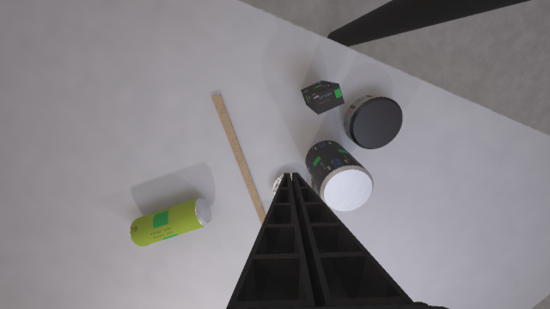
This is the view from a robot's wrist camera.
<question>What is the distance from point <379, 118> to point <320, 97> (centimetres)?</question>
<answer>12.2</answer>
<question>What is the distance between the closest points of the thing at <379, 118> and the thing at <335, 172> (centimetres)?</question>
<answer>1.8</answer>
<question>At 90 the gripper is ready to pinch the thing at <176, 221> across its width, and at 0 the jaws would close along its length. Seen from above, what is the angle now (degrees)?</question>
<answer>18</answer>
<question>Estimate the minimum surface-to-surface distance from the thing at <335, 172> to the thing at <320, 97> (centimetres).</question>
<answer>6.8</answer>
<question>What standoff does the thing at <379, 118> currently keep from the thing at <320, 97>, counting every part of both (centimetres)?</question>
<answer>4.2</answer>
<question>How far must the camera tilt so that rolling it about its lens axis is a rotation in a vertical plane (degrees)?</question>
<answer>67</answer>
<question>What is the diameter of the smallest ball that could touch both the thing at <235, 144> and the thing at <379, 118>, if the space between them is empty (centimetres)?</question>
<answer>18.1</answer>
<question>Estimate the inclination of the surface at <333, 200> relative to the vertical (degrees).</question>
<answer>90</answer>
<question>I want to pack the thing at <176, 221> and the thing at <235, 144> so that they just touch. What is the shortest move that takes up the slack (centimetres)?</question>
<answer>8.1</answer>
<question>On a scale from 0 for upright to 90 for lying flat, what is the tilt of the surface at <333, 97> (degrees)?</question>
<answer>90</answer>
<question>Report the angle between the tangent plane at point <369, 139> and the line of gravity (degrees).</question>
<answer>90</answer>
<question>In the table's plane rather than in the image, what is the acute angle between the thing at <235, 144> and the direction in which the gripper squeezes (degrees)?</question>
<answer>75</answer>
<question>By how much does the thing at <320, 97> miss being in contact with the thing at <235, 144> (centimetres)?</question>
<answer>12.3</answer>
